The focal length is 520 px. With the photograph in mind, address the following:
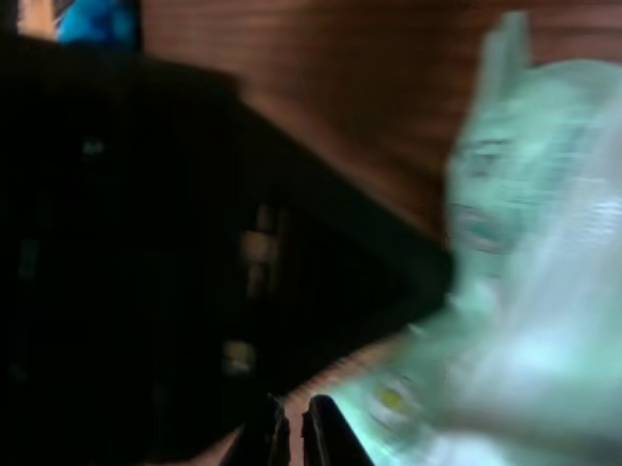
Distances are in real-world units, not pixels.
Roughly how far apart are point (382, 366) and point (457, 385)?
1.00 inches

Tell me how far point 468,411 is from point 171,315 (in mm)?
88

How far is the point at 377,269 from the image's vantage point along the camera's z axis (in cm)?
11.9

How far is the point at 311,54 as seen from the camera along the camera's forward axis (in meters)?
0.18

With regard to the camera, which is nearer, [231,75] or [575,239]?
[575,239]

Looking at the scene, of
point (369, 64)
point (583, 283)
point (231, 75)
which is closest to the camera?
point (583, 283)

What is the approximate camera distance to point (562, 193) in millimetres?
117

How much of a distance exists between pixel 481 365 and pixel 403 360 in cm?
2.5

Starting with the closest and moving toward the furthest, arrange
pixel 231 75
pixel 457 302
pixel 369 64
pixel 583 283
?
pixel 583 283, pixel 457 302, pixel 369 64, pixel 231 75

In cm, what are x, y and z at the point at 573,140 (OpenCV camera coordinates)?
(5.8, -2.0, 11.5)

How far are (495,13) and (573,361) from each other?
85 millimetres

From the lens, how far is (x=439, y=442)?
0.457 feet

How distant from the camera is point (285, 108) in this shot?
0.19 metres

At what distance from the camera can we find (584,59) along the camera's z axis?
11.6 cm

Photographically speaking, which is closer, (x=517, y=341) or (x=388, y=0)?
(x=517, y=341)

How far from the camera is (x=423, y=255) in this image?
0.401 ft

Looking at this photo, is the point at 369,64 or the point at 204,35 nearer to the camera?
the point at 369,64

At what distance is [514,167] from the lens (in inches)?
4.97

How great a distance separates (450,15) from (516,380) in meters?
0.10

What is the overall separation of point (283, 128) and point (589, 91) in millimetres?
104

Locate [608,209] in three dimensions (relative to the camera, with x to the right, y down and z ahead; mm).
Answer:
(62, -5, 110)

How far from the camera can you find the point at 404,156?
0.500 ft

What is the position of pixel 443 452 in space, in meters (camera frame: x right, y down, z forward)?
(0.035, 0.059, 0.138)
